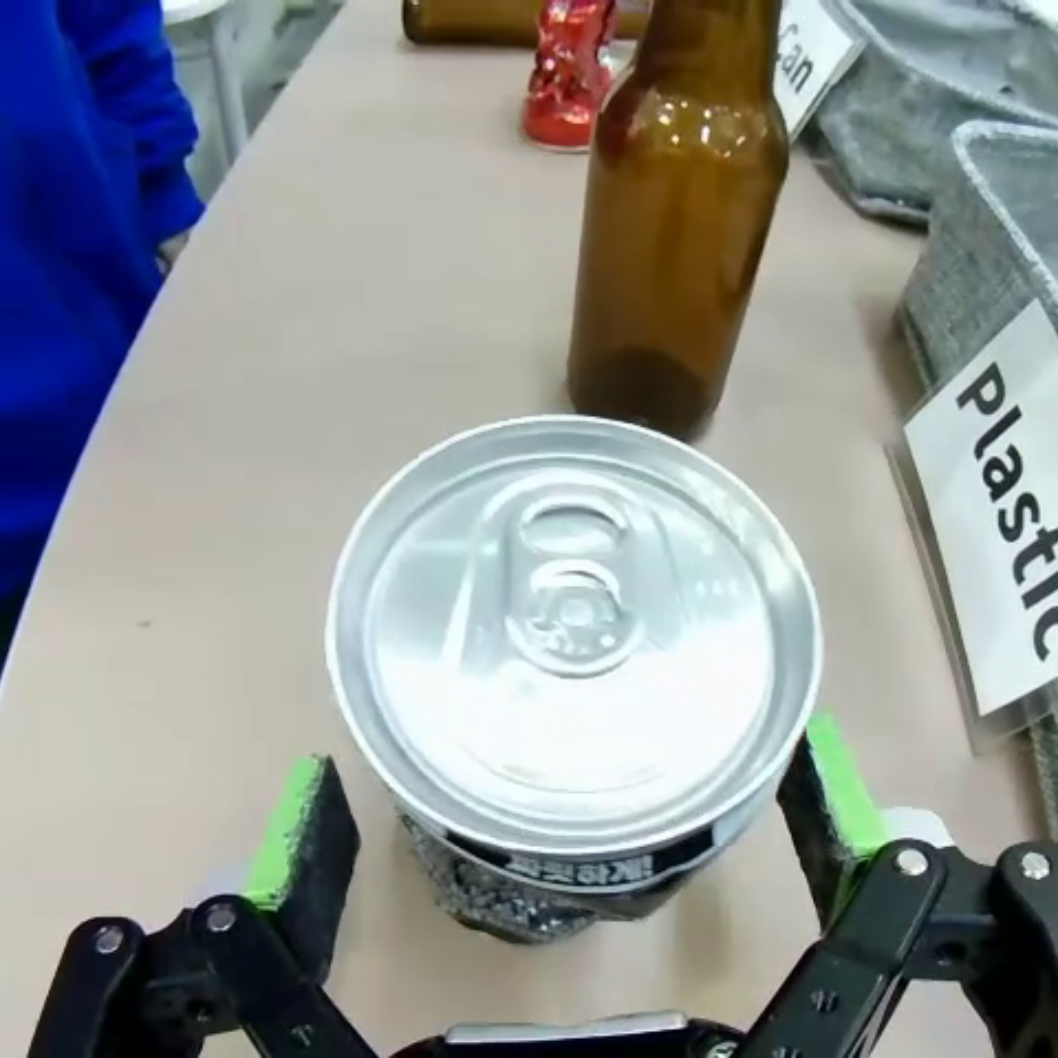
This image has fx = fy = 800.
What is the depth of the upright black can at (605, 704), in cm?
9.2
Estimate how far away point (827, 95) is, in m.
0.364
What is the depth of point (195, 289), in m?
0.307
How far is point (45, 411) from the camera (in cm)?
40.4
